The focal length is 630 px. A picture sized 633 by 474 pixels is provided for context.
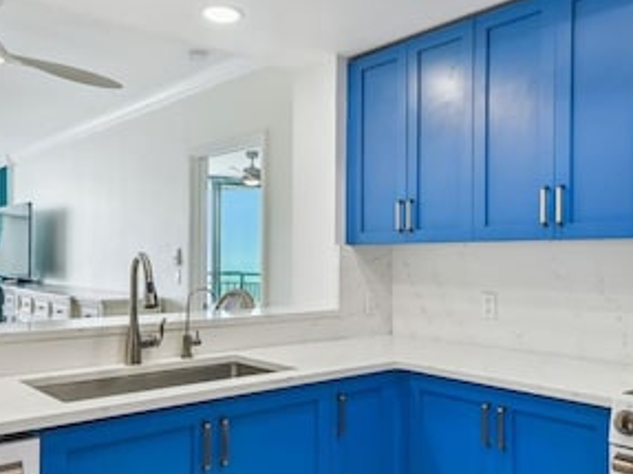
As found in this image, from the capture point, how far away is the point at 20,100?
5381 millimetres

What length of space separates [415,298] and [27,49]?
2.86m

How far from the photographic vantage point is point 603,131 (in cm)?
209

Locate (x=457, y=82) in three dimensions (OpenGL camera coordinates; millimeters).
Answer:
(584, 631, -2587)

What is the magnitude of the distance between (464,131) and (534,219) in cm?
50

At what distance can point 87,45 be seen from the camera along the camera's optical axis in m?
3.83

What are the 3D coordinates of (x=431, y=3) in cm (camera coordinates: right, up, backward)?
(44, 89, -241)

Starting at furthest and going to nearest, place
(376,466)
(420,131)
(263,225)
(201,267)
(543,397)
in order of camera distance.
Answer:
(201,267) > (263,225) > (420,131) > (376,466) > (543,397)

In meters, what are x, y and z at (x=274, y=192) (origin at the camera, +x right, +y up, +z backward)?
(-0.25, 0.26, -3.85)

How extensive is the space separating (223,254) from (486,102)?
294 cm

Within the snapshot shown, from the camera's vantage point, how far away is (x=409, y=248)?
3148mm

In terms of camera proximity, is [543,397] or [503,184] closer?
[543,397]

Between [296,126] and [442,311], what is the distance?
1.23m

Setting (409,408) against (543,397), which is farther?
(409,408)

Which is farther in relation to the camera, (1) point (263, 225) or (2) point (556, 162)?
(1) point (263, 225)

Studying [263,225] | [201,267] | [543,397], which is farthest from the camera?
[201,267]

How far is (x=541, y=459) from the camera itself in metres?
1.92

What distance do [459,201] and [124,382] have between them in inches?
57.4

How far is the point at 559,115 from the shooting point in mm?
2219

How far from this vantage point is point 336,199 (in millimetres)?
3073

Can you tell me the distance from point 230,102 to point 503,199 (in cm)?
240

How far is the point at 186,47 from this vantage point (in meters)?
3.80

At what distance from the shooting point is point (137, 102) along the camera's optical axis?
17.3 feet
